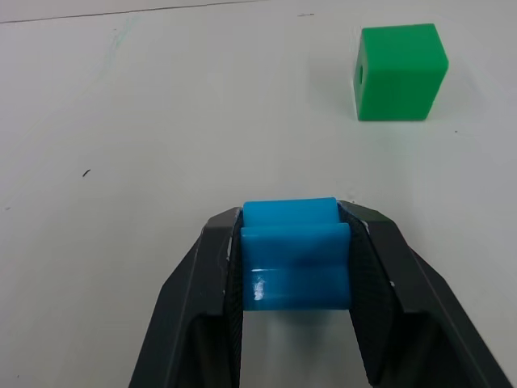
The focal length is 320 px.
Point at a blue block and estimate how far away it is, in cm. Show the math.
Location: (296, 255)
Edge pixels: (296, 200), (296, 309)
Apparent size = 309 - 200 = 109 px
Physical size ≈ 2.8 cm
Distance from the camera = focal length * physical size / apparent size = 320 * 2.8 / 109 = 8.2 cm
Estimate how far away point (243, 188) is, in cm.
12.6
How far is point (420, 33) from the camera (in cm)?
12.5
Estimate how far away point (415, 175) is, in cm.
12.1
